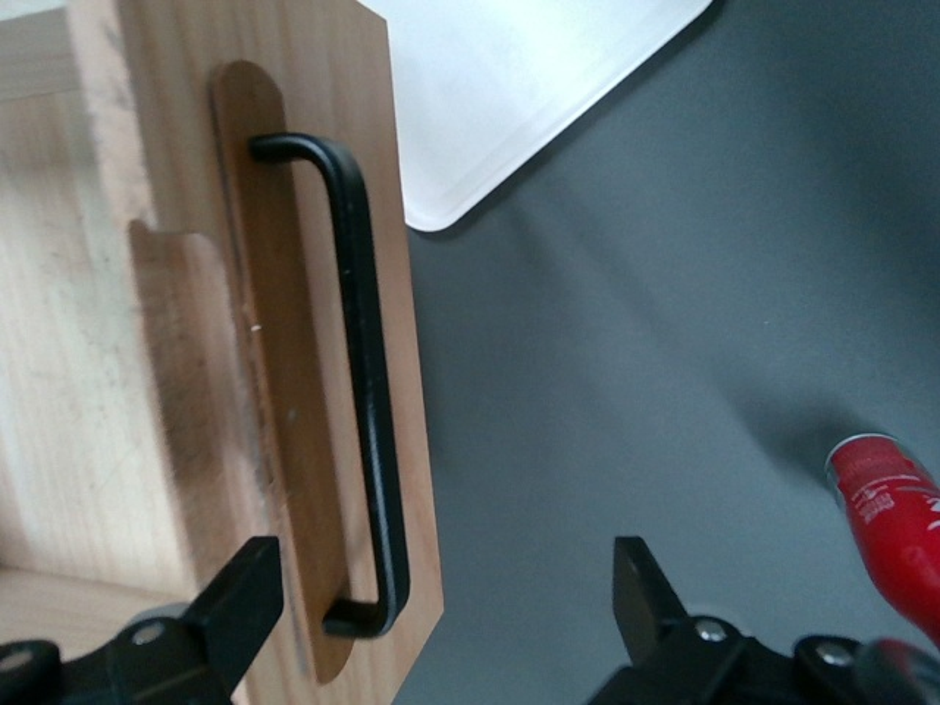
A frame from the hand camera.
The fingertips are 280 millimeters off the table.
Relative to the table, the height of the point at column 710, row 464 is 0 millimeters.
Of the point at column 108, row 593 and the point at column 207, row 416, the point at column 207, row 416 is higher.
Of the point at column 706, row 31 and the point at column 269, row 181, the point at column 706, row 31 is lower.
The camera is 404 millimeters above the table.
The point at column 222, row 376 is 282 millimeters above the table.
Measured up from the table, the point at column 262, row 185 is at 261 millimeters.
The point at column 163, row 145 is 292 millimeters above the table.
